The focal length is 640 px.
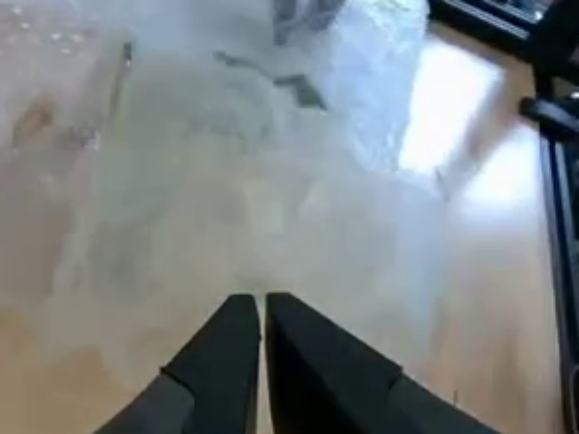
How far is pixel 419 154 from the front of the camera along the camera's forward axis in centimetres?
48.3

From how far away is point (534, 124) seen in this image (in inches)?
23.30

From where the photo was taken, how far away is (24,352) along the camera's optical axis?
0.247 m

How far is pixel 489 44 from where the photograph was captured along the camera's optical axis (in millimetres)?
689

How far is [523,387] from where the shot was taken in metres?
0.357

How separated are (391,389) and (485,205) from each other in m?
0.415

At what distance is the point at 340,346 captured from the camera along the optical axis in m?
0.086

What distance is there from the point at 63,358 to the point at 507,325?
255mm

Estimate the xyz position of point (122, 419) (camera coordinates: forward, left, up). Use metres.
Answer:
(0.064, 0.017, -0.021)

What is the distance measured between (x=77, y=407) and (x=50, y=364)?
22mm

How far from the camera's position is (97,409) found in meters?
0.244

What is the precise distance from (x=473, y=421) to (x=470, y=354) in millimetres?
308

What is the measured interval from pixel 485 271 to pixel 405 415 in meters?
0.364

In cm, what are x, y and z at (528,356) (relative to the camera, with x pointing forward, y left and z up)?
(37.7, -13.0, -7.7)

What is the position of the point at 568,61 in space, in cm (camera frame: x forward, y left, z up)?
(67.0, -26.6, 15.1)

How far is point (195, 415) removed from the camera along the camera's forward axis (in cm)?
6.5

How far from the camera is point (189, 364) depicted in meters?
0.078
